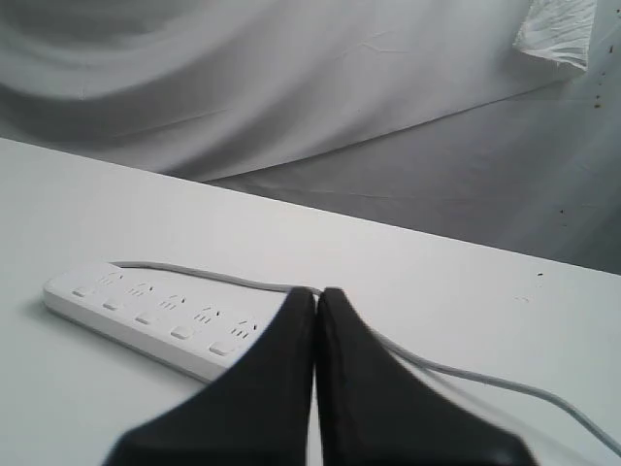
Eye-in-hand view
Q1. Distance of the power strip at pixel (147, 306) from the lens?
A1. 17.8in

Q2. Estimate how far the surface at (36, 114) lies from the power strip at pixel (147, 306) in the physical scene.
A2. 53.8in

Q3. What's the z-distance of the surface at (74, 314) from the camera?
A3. 17.8in

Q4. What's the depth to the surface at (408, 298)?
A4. 21.4in

